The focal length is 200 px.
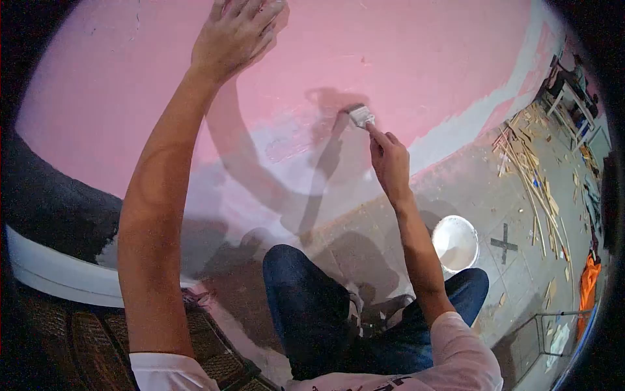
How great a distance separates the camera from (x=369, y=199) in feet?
3.696

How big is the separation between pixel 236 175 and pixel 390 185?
1.253 ft

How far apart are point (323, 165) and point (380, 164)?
296 mm

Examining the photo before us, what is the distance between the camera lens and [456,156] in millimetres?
1156

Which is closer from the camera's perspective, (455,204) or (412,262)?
(412,262)

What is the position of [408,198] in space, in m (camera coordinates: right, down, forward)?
(0.191, -0.010, 0.367)

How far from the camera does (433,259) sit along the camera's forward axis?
36.5 centimetres

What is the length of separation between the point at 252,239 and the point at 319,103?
678mm

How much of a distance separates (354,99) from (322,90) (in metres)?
0.099

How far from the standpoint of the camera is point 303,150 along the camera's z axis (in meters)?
0.536

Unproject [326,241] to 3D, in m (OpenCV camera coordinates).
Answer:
(0.080, 0.216, 1.118)

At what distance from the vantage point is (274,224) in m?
0.862

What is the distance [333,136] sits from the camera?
1.766 ft

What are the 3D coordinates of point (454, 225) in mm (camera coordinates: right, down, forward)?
(755, 118, 859)

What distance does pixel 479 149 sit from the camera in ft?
3.779

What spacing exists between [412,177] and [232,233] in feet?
3.561

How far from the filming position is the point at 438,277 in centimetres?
35.5

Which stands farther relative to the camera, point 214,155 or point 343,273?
point 343,273

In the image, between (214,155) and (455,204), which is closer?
(214,155)

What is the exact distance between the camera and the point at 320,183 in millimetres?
745

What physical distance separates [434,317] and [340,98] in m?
0.554
